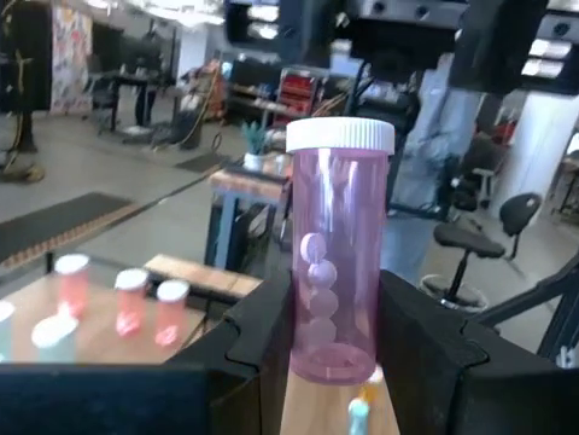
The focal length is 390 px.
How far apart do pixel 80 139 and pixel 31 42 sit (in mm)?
1324

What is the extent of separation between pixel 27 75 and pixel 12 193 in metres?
1.617

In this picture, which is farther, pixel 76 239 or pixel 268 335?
pixel 76 239

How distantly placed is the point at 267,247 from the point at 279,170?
115.8cm

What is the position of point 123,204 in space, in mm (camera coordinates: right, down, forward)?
(-1456, -111, 3478)

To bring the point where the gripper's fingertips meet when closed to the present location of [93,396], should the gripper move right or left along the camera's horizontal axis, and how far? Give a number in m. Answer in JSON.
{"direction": "left", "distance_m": 0.031}

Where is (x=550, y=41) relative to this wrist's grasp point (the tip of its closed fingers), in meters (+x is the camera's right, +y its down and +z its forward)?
(0.110, -0.103, 0.071)

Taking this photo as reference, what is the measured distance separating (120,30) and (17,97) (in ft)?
6.407

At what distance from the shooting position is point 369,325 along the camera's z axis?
97mm

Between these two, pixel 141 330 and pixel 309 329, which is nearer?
pixel 309 329

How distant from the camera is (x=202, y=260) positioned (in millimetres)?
2764

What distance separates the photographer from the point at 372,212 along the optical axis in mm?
98

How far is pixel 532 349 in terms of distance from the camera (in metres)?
2.343

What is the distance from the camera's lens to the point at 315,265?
0.098 metres

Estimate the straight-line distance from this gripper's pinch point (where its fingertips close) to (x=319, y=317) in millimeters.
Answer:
15

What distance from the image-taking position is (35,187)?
3.474m

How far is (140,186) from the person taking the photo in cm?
401.1

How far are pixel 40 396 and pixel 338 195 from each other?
0.072 metres

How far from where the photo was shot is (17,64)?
3993mm

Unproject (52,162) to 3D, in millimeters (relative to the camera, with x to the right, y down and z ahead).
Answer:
(-2491, -577, 4171)

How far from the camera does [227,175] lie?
70.64 inches

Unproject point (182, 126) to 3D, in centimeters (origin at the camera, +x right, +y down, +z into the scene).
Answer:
(-154.5, -132.2, 573.2)

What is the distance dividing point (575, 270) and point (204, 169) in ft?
15.772

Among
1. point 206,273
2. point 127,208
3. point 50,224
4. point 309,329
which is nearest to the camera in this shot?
point 309,329

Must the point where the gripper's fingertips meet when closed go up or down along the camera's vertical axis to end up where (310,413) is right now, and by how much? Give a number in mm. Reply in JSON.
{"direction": "down", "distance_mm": 247}

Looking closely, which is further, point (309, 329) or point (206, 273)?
point (206, 273)

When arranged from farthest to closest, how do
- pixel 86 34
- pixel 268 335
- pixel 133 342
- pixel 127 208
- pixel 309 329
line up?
pixel 86 34 > pixel 127 208 > pixel 133 342 > pixel 309 329 > pixel 268 335
